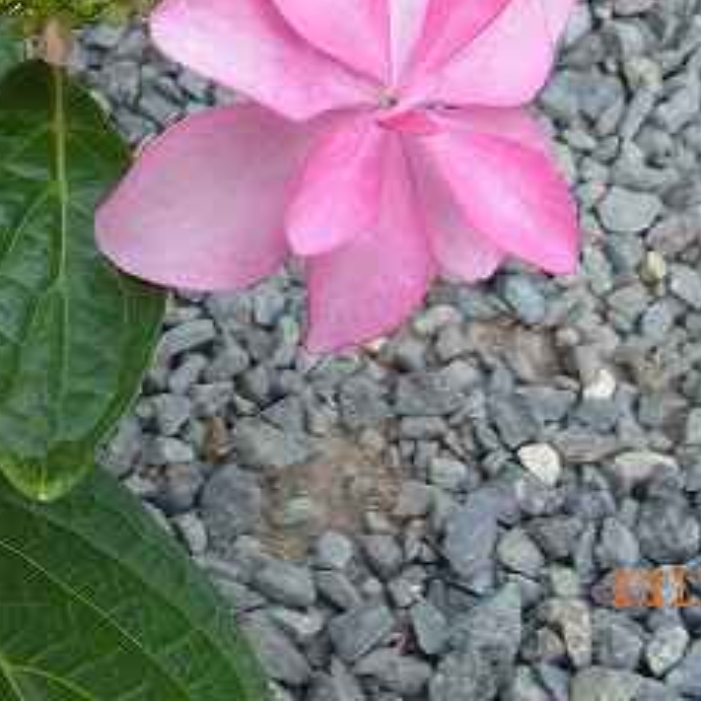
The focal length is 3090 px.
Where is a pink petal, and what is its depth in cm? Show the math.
Position in the image: (252, 48)
Endpoints: (161, 1), (368, 102)
Apparent size = √((368 - 161)² + (102 - 1)²) = 230 px
Physical size ≈ 3.1 cm
Depth = focal length · physical size / apparent size = 3090 · 3.1 / 230 = 41.6 cm
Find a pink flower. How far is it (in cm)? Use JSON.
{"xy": [353, 110], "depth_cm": 42.2}
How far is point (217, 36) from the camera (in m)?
0.423
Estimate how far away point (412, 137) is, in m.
0.427
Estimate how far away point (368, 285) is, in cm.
42.9
